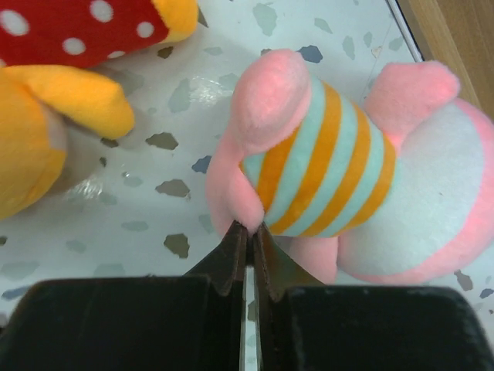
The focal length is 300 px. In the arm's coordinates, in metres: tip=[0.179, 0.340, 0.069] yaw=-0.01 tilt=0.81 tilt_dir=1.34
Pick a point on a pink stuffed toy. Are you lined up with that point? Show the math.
Pink stuffed toy: at (380, 189)
Spot straight below the gripper: (231, 208)
Gap right in the picture ≈ 0.053 m
Gap up in the picture ≈ 0.020 m
Picture right, in the arm's axes = (cos(yaw), sin(yaw)) = (cos(-0.01), sin(-0.01)) = (1.000, -0.010)
Picture up, in the arm's axes = (-sin(yaw), cos(yaw)) = (0.010, 1.000)
Move = gap right × picture right + gap up × picture up = 0.053 × (1.000, -0.010) + 0.020 × (0.010, 1.000) = (0.053, 0.019) m
Goal = tip + move = (0.179, 0.340) + (0.053, 0.019) = (0.232, 0.359) m
Distance to move = √(0.053² + 0.019²) = 0.056 m
Lined up (within 0.02 m)? 0.056 ≥ 0.02, so no
